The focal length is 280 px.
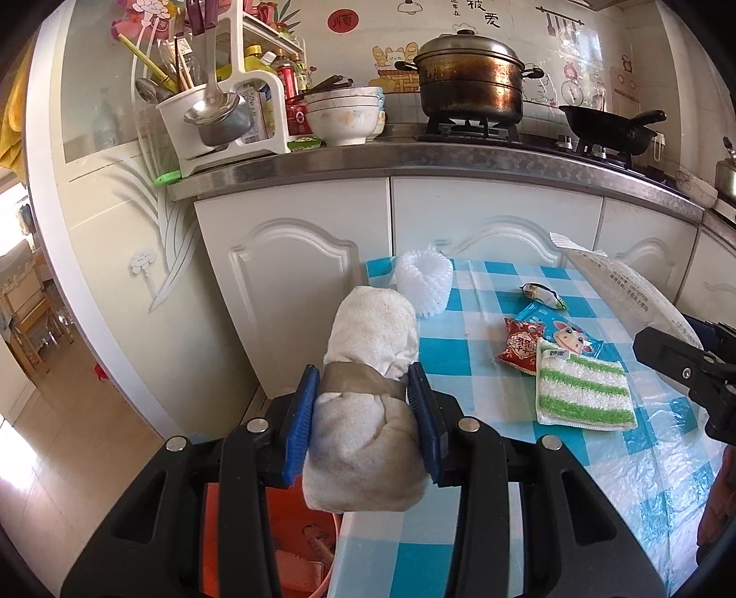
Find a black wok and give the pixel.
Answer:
(612, 124)

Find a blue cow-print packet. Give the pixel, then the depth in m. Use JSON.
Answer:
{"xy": [571, 336], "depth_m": 0.273}

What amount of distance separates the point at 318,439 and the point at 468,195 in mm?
436

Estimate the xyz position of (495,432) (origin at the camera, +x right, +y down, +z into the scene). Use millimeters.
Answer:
(40, 40, 71)

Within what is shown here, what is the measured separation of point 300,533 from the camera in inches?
13.42

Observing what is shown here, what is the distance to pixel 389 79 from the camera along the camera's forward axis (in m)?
0.706

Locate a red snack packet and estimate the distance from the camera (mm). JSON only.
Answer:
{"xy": [522, 343], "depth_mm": 268}

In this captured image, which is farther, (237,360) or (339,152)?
(237,360)

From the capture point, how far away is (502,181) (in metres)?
0.391

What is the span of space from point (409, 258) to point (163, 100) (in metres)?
0.488

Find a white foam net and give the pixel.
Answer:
(423,283)

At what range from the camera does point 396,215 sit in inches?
17.92

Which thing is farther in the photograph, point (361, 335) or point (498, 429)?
point (498, 429)

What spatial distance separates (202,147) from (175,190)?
130mm

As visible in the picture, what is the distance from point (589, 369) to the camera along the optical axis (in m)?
0.215

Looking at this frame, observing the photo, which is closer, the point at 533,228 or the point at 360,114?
the point at 360,114

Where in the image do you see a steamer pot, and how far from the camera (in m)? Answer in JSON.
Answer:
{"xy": [469, 76], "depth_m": 0.409}

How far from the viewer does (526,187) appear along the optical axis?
386mm

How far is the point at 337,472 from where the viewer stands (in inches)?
3.22

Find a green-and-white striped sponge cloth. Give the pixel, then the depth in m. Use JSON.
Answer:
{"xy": [584, 391], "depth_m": 0.198}

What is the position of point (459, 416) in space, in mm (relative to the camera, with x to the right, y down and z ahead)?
(32, 39, 84)

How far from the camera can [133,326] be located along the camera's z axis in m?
0.430

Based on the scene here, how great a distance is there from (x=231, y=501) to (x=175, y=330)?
0.654 metres
